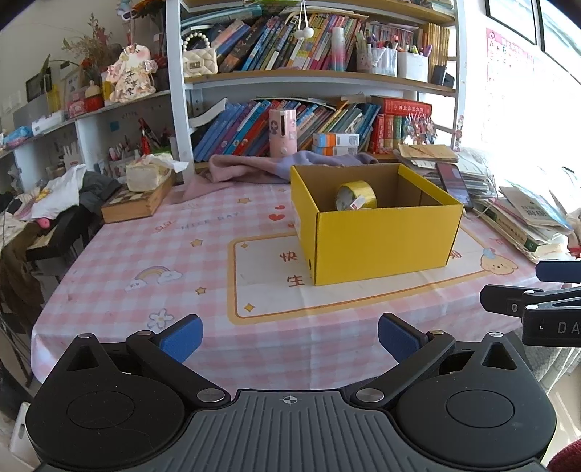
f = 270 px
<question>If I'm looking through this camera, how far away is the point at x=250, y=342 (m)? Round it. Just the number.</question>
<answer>0.33</answer>
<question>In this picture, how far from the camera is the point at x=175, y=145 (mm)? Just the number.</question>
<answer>782</answer>
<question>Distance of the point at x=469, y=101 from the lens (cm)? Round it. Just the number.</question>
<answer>101</answer>
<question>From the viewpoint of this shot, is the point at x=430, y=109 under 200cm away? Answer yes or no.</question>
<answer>Yes.</answer>
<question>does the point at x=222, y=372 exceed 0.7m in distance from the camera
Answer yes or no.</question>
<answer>No.</answer>
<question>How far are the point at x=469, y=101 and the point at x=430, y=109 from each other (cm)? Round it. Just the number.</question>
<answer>45</answer>
